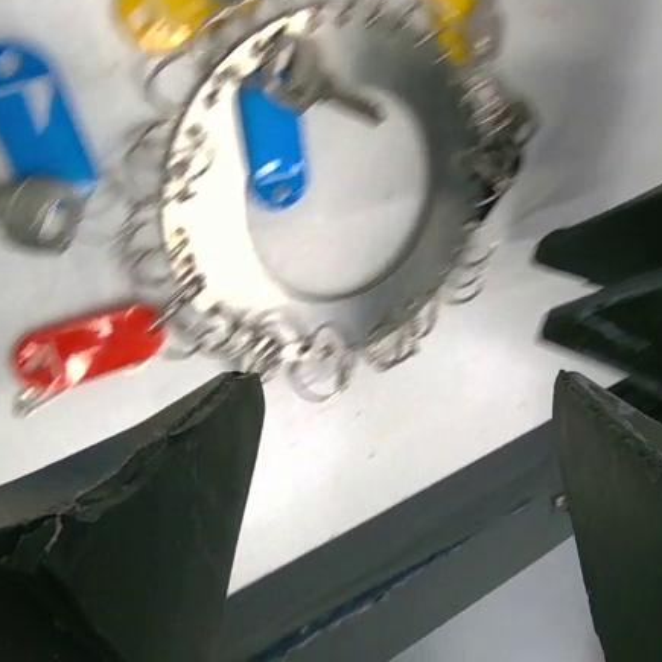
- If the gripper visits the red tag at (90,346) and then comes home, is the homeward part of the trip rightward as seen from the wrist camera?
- Yes
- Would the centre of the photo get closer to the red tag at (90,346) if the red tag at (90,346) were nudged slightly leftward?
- No
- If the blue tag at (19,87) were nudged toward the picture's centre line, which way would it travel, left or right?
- Right
